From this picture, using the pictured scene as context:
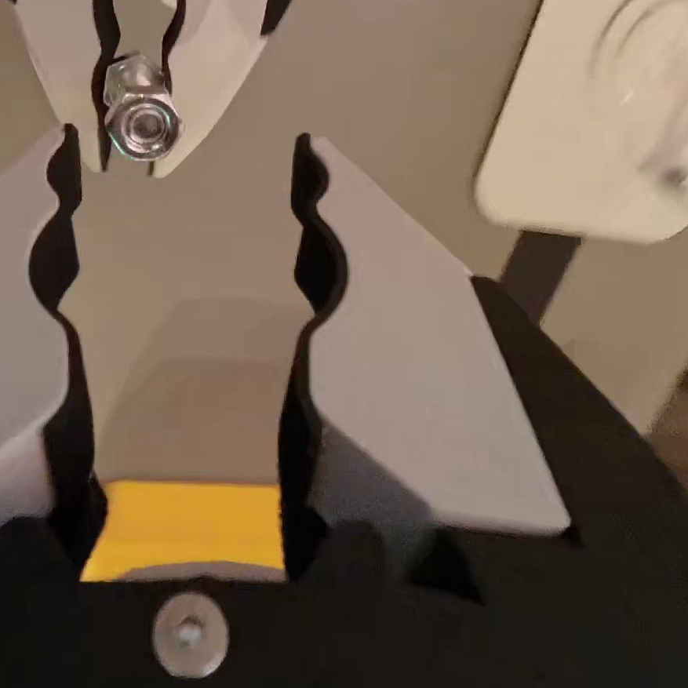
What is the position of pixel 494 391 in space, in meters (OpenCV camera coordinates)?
(0.016, 0.004, 0.085)

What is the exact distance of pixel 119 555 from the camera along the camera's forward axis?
36.6cm

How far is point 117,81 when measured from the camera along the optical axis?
15.4cm

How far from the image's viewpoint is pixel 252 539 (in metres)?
0.421

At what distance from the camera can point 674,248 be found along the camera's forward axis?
1.609 ft

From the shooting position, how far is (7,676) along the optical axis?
0.049 metres

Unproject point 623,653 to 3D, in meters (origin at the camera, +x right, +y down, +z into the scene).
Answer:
(0.021, 0.024, 0.067)

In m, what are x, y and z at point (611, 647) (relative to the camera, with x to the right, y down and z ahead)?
(0.020, 0.023, 0.067)

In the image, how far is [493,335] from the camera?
0.091 m

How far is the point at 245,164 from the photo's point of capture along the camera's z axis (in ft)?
1.115

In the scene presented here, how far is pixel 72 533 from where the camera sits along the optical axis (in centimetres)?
41.4

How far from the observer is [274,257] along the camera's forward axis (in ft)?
1.252
